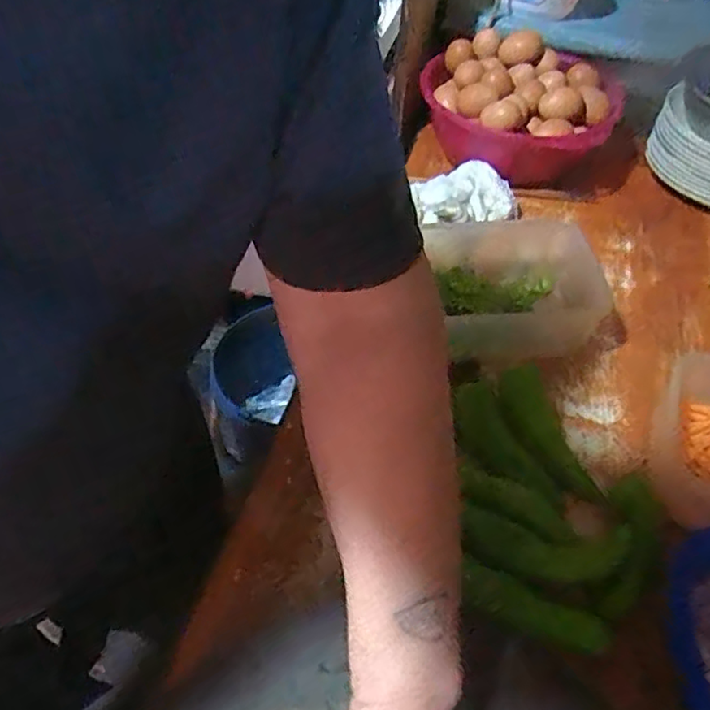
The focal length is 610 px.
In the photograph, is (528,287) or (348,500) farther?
(528,287)

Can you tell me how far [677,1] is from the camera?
2.911 feet

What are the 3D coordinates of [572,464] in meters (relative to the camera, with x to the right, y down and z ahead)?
(0.191, 0.096, 0.541)

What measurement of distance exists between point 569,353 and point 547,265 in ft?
0.414

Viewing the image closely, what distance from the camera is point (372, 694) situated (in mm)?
333

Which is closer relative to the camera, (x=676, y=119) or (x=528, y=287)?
(x=528, y=287)

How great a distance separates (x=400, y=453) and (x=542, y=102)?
634 millimetres

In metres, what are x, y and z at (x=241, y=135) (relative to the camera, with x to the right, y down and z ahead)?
(-0.047, -0.091, 0.255)

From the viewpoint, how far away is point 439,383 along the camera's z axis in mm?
322

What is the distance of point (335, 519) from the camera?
345 mm

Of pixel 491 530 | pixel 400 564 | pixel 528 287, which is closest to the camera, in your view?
pixel 400 564

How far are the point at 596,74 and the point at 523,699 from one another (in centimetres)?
78.0

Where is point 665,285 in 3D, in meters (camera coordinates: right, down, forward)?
(0.361, -0.081, 0.713)

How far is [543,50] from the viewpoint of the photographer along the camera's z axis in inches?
32.08

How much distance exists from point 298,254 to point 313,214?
23 millimetres

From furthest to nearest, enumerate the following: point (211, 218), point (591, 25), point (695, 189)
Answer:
1. point (591, 25)
2. point (695, 189)
3. point (211, 218)

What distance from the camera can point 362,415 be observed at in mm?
321

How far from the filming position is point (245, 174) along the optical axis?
26.9cm

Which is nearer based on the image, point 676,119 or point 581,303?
point 581,303

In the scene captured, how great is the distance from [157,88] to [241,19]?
0.040m

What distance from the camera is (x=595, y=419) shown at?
0.585 metres

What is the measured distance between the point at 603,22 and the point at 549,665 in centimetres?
96.5

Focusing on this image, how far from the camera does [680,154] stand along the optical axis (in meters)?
0.791
